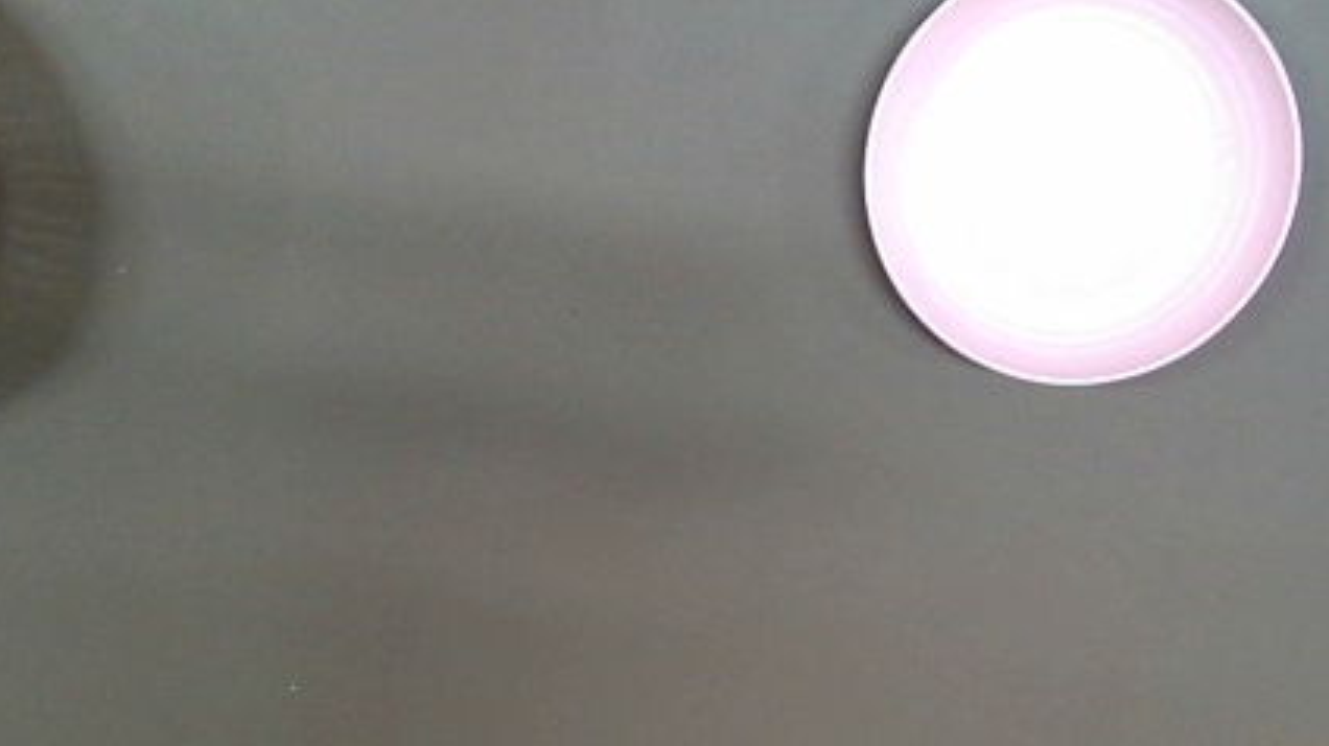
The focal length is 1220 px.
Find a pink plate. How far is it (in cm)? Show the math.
Position in the image: (1086, 117)
Endpoints: (866, 166), (1299, 166)
Size in pixels = 1299 − 866 = 433 px
Physical size ≈ 19.8 cm
Distance = focal length × physical size ÷ size in pixels = 1220 × 19.8 ÷ 433 = 55.8 cm
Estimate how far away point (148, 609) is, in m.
0.657
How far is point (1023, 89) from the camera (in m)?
0.560
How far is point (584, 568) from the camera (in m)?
0.637
